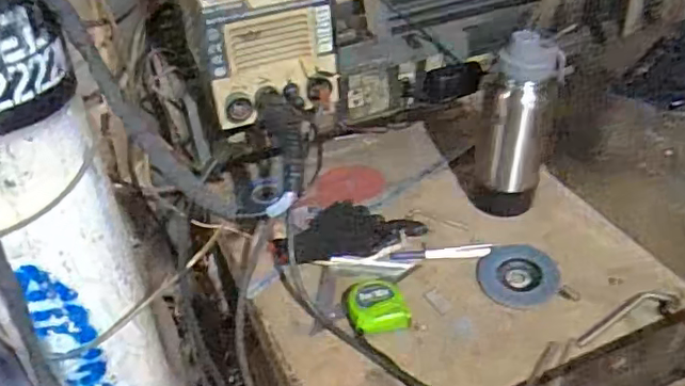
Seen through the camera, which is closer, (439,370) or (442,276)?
(439,370)

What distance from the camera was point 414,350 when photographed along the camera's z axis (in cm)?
72.0

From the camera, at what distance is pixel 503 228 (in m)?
0.88

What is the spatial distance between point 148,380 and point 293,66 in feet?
2.17

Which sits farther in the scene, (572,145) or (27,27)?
(572,145)

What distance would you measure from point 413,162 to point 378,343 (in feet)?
1.25

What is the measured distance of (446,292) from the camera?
794mm

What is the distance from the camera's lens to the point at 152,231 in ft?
3.88

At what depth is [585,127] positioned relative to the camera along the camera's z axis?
842 millimetres

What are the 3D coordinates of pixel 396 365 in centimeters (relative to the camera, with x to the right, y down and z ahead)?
(6.0, 19.1, 69.8)

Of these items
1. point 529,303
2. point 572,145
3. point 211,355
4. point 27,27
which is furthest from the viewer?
point 211,355

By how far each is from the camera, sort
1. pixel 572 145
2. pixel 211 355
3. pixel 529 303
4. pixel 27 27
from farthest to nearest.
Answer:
pixel 211 355
pixel 572 145
pixel 529 303
pixel 27 27

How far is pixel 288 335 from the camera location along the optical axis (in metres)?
0.74

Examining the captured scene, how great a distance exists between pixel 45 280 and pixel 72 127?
0.743ft

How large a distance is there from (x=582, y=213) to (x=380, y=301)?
0.33 meters

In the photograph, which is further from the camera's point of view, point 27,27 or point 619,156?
point 619,156

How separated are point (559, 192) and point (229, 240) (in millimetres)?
470

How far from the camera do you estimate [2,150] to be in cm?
73.3

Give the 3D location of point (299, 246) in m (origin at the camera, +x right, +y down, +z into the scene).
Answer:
(-0.058, 0.073, 0.850)

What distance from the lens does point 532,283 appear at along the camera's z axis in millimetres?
798

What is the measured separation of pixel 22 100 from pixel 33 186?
11.7cm

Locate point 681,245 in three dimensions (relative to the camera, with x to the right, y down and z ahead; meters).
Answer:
(0.427, 0.066, 0.793)

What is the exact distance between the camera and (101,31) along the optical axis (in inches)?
35.64
